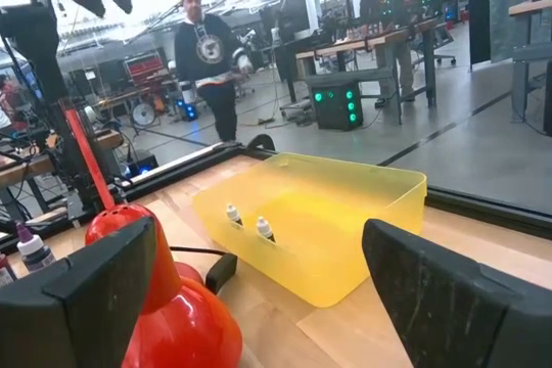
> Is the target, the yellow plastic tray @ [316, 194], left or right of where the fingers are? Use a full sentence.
Relative to my fingers, the yellow plastic tray @ [316, 194] is on my right.
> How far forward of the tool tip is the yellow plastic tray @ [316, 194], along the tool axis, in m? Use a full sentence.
Depth-wise, along the approach, the yellow plastic tray @ [316, 194] lies in front of the fingers by 0.380 meters.
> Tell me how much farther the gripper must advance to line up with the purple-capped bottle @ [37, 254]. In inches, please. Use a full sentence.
Along where the gripper points, the separation between its tips and the purple-capped bottle @ [37, 254] is 10.8 inches.
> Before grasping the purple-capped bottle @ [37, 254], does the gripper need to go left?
yes
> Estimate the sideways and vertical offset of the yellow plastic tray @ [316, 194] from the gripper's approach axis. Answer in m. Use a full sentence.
Aligning the claw with the yellow plastic tray @ [316, 194] in the gripper frame takes 0.121 meters to the right and 0.138 meters down.
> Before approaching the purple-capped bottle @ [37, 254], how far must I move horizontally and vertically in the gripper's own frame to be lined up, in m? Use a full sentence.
Aligning the claw with the purple-capped bottle @ [37, 254] in the gripper's own frame takes 0.263 meters to the left and 0.179 meters down.
